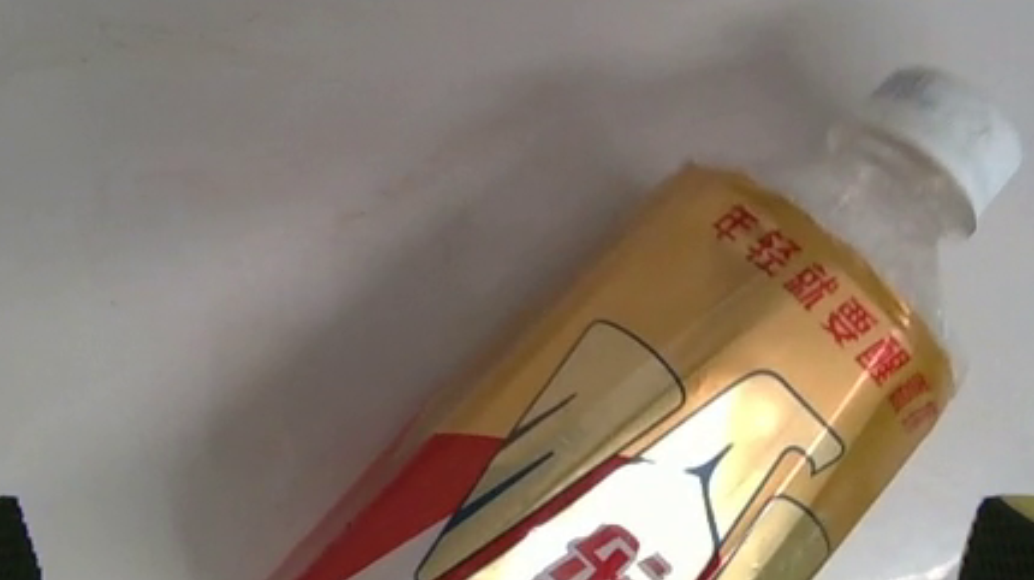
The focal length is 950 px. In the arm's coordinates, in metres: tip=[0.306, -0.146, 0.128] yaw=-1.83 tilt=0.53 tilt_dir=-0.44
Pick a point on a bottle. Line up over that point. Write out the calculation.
Bottle: at (568, 554)
Where the gripper would land: (453, 431)
Error right in the picture ≈ 0.017 m
Error up in the picture ≈ -0.017 m
Picture right, in the arm's axes = (cos(yaw), sin(yaw)) = (cos(-1.83), sin(-1.83)) = (-0.256, -0.967)
Picture up, in the arm's axes = (-sin(yaw), cos(yaw)) = (0.967, -0.256)
Move = error right × picture right + error up × picture up = 0.017 × (-0.256, -0.967) + (-0.017) × (0.967, -0.256) = (-0.021, -0.012) m
Target = tip + move = (0.306, -0.146) + (-0.021, -0.012) = (0.285, -0.158) m
Distance to move = √((-0.021)² + (-0.012)²) = 0.024 m
Lined up before the move (within 0.02 m)? 0.024 ≥ 0.02, so no
